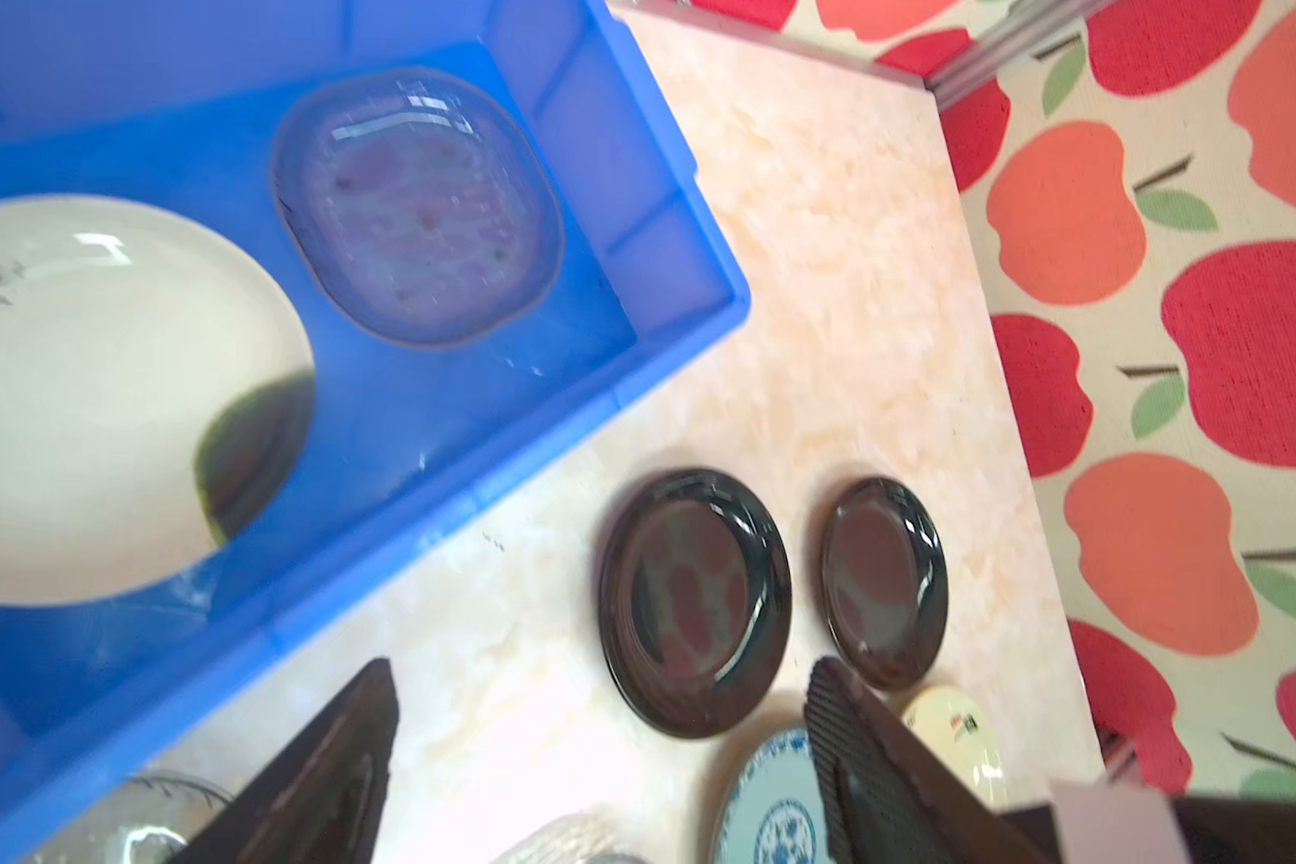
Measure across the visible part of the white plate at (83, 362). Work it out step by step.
True size ≈ 15.1 cm
Opposite edges: (83, 195), (83, 600)
Size in pixels = 600 − 195 = 405 px
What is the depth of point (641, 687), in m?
0.308
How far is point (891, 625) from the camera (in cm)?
42.0
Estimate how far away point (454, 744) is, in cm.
27.2
